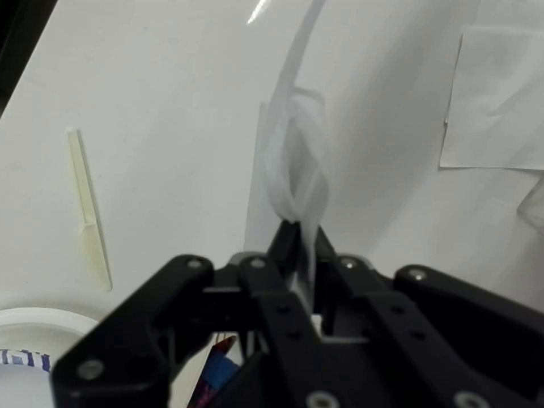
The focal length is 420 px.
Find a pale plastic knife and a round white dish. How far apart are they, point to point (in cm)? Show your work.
Pale plastic knife: at (89, 209), depth ≈ 36.4 cm
Round white dish: at (4, 318), depth ≈ 36.1 cm
Difference across the image ≈ 11.9 cm
Depth difference = 36.4 - 36.1 = 0.3 cm
Straight-line distance = √(difference across the image² + depth difference²) = √(11.9² + 0.3²) = 11.9 cm
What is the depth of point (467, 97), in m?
0.381
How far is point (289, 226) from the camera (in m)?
0.160
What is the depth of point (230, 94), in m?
0.355
